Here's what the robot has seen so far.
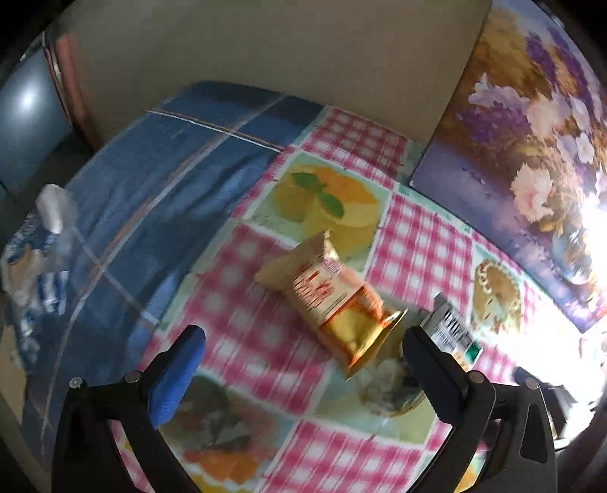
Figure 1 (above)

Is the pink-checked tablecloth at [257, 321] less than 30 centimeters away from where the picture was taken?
Yes
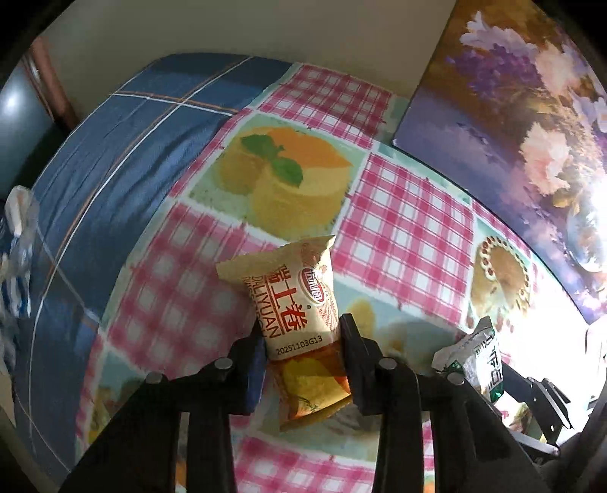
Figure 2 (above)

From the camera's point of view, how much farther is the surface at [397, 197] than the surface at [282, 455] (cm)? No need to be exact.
7 centimeters
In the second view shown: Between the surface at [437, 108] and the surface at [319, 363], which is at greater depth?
The surface at [437, 108]
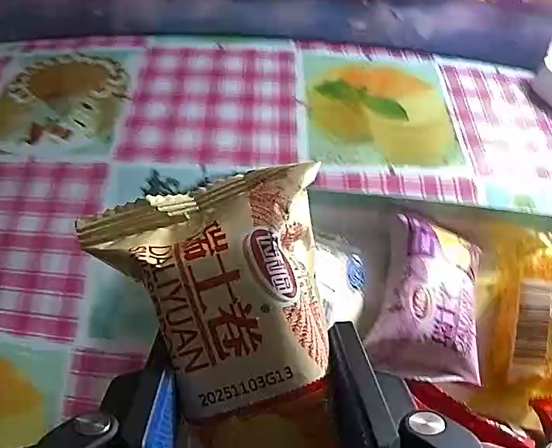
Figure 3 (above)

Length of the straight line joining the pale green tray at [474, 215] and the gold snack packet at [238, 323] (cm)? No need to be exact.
21 centimeters
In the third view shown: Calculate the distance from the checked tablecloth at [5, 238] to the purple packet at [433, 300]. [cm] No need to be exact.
25 centimeters
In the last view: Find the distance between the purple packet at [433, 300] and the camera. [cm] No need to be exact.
22 centimeters
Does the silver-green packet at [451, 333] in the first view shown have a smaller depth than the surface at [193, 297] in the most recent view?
No
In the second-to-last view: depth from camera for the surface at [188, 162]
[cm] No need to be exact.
17 centimeters
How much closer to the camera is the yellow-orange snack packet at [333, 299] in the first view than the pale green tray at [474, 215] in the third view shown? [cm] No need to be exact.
11 centimeters
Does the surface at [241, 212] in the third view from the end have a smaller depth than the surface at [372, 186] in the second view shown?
No
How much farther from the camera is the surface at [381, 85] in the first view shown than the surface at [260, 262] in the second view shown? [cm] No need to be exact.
14 centimeters
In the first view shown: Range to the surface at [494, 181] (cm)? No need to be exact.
20 centimeters
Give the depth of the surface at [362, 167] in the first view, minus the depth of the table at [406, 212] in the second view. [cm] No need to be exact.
8 centimeters
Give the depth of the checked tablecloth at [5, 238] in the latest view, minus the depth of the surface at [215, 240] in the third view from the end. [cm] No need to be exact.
7 centimeters
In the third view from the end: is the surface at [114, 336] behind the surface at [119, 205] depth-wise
No
